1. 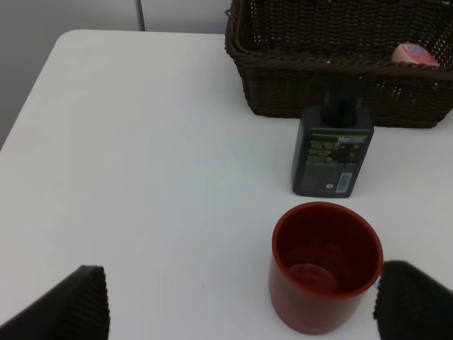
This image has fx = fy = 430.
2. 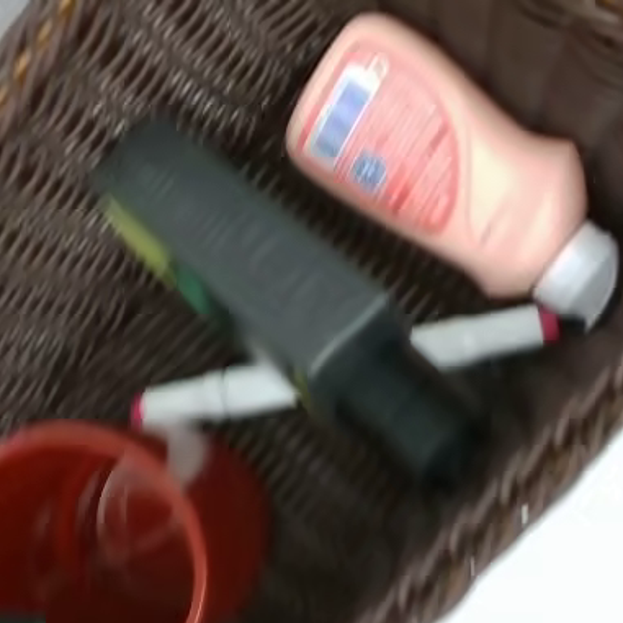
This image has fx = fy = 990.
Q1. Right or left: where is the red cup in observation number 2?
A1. left

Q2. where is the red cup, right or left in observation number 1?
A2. right

